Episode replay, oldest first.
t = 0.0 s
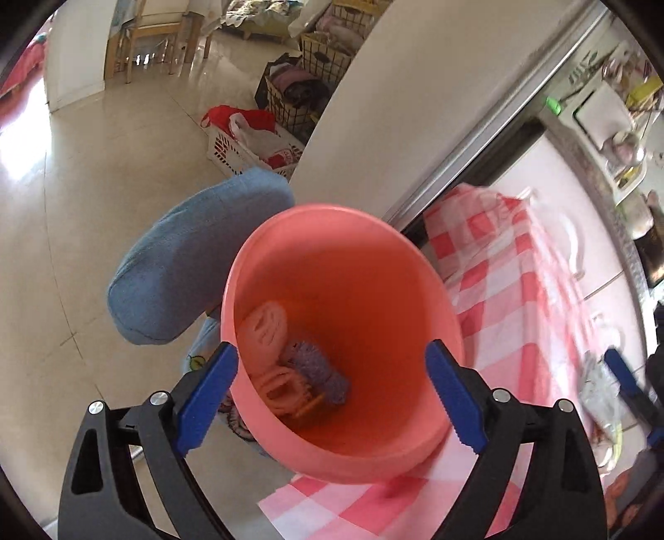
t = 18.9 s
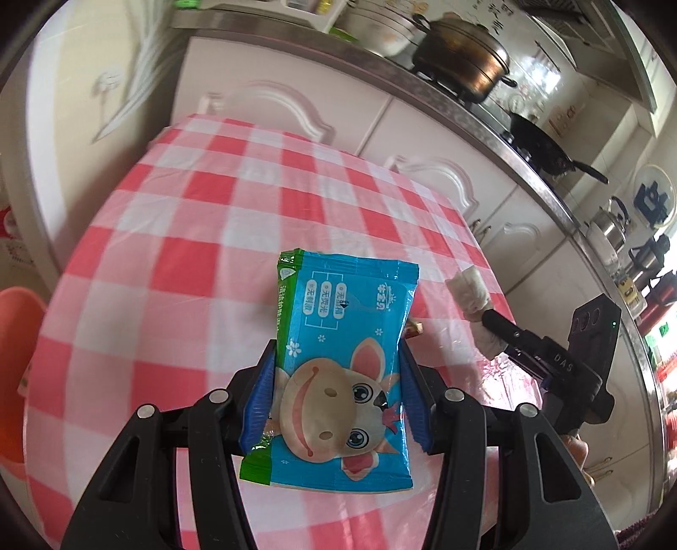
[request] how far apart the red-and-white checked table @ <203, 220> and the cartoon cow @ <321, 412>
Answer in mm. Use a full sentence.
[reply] The distance from the red-and-white checked table @ <203, 220> to the cartoon cow @ <321, 412> is 209 mm.
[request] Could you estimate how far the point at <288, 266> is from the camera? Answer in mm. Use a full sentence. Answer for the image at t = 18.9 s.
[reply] The estimated depth of the point at <288, 266> from the camera is 128 mm.
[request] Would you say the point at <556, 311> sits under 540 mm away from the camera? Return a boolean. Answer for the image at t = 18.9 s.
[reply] False
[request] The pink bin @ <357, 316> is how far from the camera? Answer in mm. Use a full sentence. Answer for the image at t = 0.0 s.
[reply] Looking through the camera, the pink bin @ <357, 316> is about 321 mm away.
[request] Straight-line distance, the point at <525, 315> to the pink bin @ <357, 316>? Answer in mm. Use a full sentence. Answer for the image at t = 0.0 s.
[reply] Between the point at <525, 315> and the pink bin @ <357, 316>, the distance is 201 mm.
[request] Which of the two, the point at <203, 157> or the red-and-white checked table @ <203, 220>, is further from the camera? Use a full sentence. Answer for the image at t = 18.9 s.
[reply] Comparing the red-and-white checked table @ <203, 220> and the point at <203, 157>, the more distant object is the point at <203, 157>.
